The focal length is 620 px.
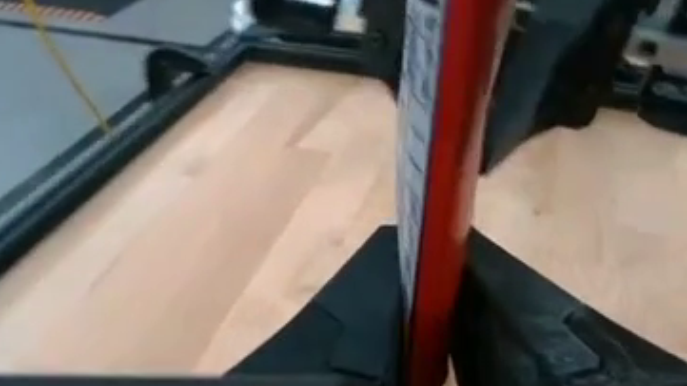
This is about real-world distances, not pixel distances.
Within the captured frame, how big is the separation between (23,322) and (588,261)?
366mm

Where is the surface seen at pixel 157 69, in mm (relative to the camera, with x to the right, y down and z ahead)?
(-194, -130, 645)

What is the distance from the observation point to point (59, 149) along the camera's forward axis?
2.173m

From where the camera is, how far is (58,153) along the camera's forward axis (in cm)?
214.9

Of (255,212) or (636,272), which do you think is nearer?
(636,272)

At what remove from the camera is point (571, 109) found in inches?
7.82

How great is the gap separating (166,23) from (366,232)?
117.43 inches

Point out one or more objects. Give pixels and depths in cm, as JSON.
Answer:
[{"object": "bag", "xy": [450, 92], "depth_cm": 7.1}]

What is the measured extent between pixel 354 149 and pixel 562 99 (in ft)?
1.163

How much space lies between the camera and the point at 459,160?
7.5 cm

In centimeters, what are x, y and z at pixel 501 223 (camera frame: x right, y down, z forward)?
(11.7, 2.2, 45.4)

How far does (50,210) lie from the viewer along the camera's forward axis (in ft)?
1.501

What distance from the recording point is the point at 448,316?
8.5 centimetres

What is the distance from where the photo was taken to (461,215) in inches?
3.12

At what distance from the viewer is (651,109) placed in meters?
0.215

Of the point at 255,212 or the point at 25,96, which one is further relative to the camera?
the point at 25,96

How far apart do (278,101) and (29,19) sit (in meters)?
3.132

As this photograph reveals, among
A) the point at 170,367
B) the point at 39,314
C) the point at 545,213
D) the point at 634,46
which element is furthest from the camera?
the point at 545,213
